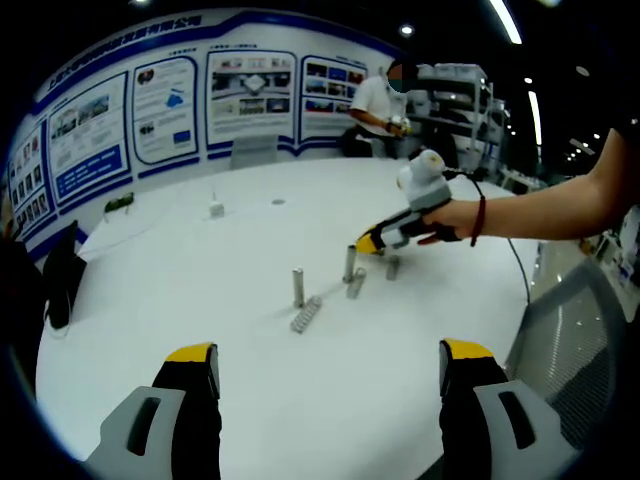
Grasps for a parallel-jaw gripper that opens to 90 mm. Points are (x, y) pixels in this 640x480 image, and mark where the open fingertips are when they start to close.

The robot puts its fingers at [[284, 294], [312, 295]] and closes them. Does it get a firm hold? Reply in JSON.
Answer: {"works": true}

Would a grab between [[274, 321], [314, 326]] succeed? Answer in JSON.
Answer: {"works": false, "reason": "slips"}

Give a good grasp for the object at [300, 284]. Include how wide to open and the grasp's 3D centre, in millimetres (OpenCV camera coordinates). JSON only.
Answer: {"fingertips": [[280, 296], [317, 295]], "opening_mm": 43, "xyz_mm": [-30, 59, 241]}

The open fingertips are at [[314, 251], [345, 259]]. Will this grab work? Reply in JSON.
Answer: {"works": false, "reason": "finger_hits_object"}

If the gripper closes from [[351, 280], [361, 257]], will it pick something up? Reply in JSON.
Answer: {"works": true}

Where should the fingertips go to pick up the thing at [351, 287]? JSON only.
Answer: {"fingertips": [[331, 261], [367, 271]]}

